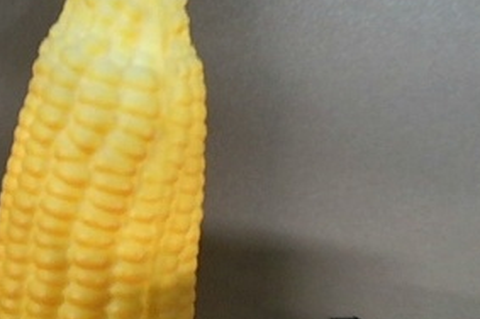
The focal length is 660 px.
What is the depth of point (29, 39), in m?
0.15
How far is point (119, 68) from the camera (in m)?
0.12
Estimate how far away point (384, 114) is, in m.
0.15
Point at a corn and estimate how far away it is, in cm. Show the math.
Position in the image: (87, 302)
Edges: (2, 187), (201, 207)
Size in the image = √((201 − 2)² + (207 − 187)²) = 200 px
True size ≈ 3.9 cm
Distance = focal length × true size / size in the image = 660 × 3.9 / 200 = 12.9 cm
